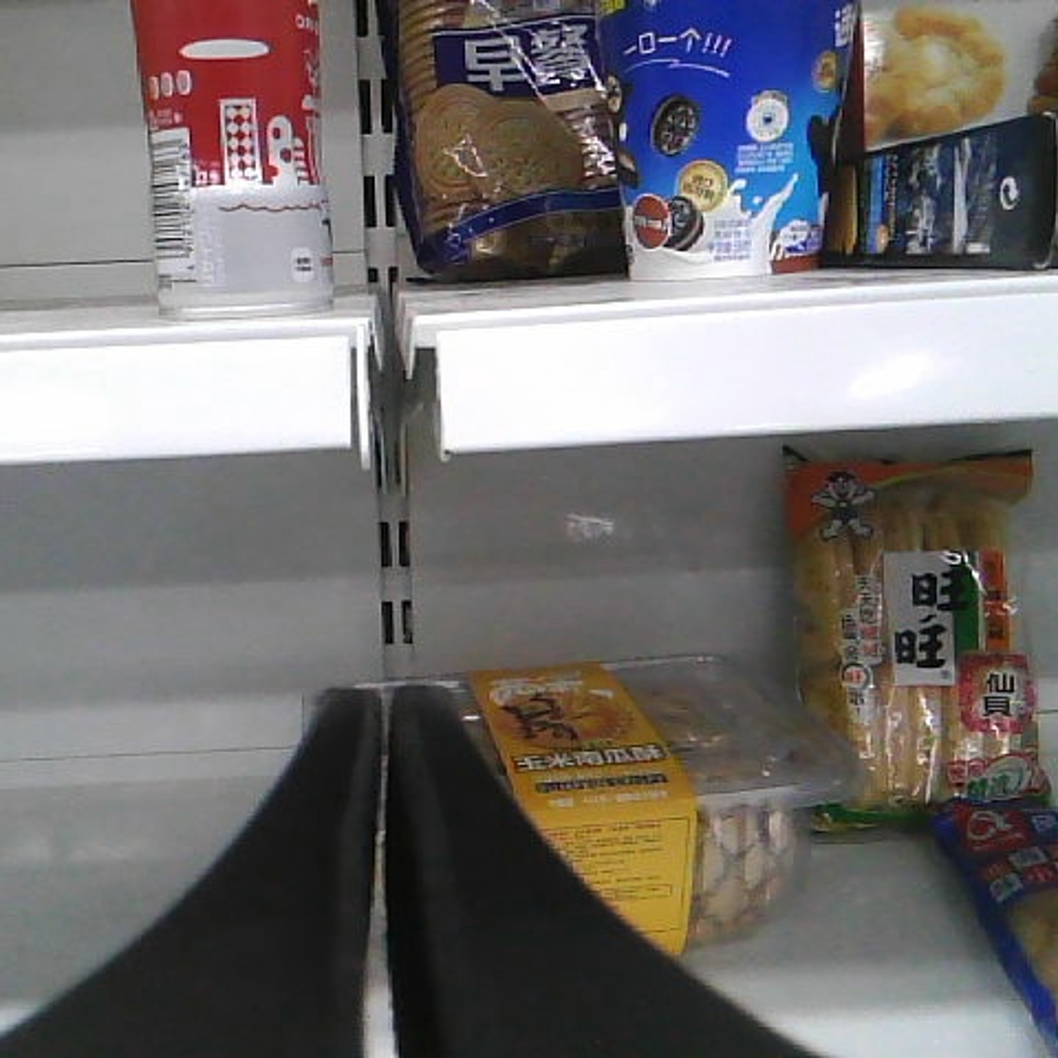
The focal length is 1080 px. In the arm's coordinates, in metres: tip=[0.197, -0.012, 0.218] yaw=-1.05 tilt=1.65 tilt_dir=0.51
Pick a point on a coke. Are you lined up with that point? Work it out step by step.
Coke: pixel (234, 155)
Spot straight below the gripper: below the picture
Error right in the picture ≈ -0.037 m
Error up in the picture ≈ 0.219 m
Picture right, in the arm's axes = (cos(yaw), sin(yaw)) = (cos(-1.05), sin(-1.05)) = (0.498, -0.867)
Picture up, in the arm's axes = (-sin(yaw), cos(yaw)) = (0.867, 0.498)
Move = error right × picture right + error up × picture up = -0.037 × (0.498, -0.867) + 0.219 × (0.867, 0.498) = (0.171, 0.141) m
Target = tip + move = (0.197, -0.012) + (0.171, 0.141) = (0.368, 0.129) m
Length of the move = √(0.171² + 0.141²) = 0.222 m
Lined up (within 0.02 m)? 0.222 ≥ 0.02, so no
